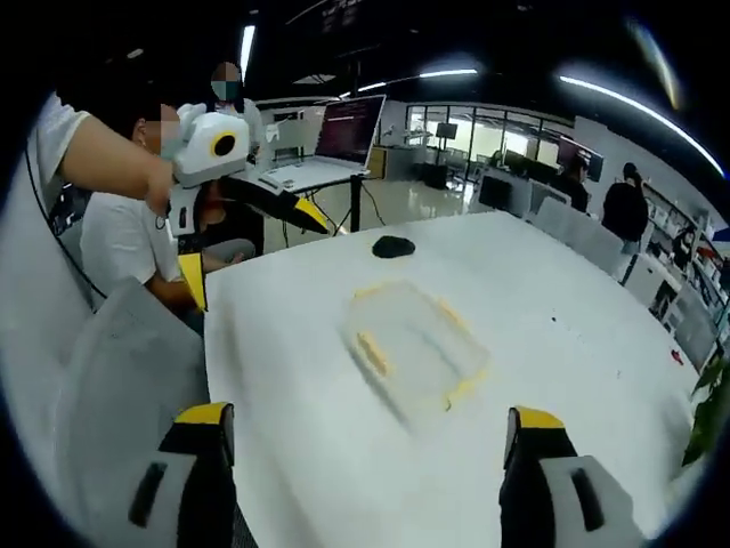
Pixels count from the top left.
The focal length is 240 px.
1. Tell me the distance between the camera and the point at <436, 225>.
The camera is separated from the point at <436, 225> by 71.7 centimeters.
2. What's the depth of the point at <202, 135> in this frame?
The camera depth at the point at <202, 135> is 14.7 centimeters.
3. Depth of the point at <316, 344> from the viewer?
The camera is separated from the point at <316, 344> by 33.5 centimeters.
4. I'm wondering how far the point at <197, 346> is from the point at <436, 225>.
The distance separating the point at <436, 225> and the point at <197, 346> is roughly 70.3 centimeters.
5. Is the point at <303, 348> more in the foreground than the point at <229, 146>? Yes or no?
No.
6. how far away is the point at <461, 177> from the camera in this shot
The distance between the lens and the point at <461, 177> is 440.2 centimeters.
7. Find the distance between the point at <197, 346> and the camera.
In this image, the depth of the point at <197, 346> is roughly 31.3 centimeters.
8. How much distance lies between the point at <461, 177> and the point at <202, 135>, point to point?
The direct distance between the point at <461, 177> and the point at <202, 135> works out to 527.4 centimeters.
